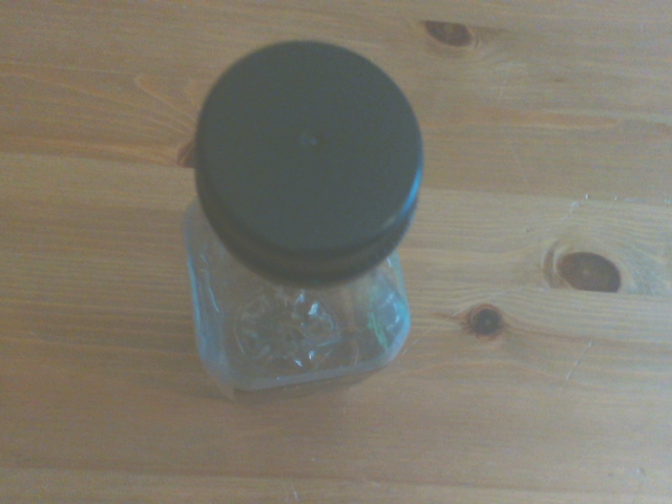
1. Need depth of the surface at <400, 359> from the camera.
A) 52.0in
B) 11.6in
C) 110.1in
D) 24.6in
B
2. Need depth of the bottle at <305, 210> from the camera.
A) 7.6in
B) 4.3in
B
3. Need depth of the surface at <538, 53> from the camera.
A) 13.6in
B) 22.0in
A
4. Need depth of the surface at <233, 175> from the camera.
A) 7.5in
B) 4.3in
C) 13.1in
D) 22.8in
B
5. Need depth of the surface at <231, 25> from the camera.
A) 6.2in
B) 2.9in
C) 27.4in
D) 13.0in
D
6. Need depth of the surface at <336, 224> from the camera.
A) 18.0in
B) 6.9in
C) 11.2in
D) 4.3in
D
